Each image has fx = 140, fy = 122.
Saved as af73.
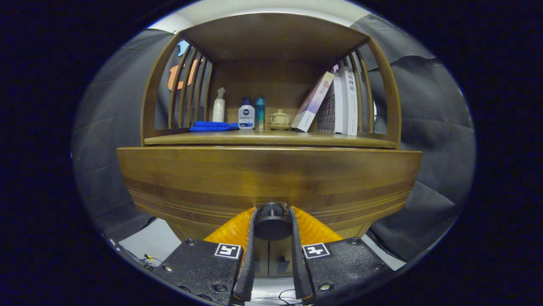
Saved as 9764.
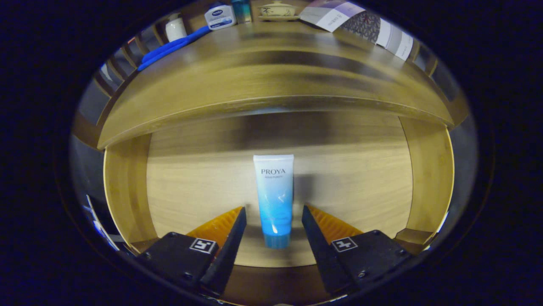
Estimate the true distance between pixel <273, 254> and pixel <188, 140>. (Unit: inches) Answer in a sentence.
The distance from pixel <273, 254> to pixel <188, 140> is 8.6 in.

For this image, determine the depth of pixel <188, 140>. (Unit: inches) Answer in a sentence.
Seen from the camera, pixel <188, 140> lies at a depth of 6.8 in.

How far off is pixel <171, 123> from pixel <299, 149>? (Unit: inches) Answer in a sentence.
In the real scene, pixel <299, 149> and pixel <171, 123> are separated by 5.4 in, point to point.

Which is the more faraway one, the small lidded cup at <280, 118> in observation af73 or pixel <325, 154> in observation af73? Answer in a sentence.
Of the small lidded cup at <280, 118> in observation af73 and pixel <325, 154> in observation af73, the one with the larger depth is the small lidded cup at <280, 118> in observation af73.

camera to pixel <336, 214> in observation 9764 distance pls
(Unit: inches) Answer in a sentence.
Along the camera's viewing axis, pixel <336, 214> in observation 9764 is 5.5 in out.

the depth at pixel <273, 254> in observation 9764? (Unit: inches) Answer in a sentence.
Pixel <273, 254> in observation 9764 lies at roughly 5.3 in from the camera.

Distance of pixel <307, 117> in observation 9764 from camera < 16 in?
yes

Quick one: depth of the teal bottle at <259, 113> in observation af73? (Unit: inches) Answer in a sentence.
The camera is separated from the teal bottle at <259, 113> in observation af73 by 19.4 in.

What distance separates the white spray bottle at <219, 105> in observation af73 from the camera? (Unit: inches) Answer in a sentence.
The camera is separated from the white spray bottle at <219, 105> in observation af73 by 17.6 in.

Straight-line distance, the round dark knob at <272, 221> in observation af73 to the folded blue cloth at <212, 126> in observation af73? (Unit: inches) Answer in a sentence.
The segment joining the round dark knob at <272, 221> in observation af73 and the folded blue cloth at <212, 126> in observation af73 has a length of 14.6 in.

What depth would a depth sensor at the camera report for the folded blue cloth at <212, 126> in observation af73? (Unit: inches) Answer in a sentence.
The folded blue cloth at <212, 126> in observation af73 is at a depth of 14.8 in.

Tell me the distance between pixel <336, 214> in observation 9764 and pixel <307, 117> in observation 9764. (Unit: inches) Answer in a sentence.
The real-world distance between pixel <336, 214> in observation 9764 and pixel <307, 117> in observation 9764 is approximately 5.8 in.

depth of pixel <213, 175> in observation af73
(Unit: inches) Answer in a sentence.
The estimated depth of pixel <213, 175> in observation af73 from the camera is 5.1 in.

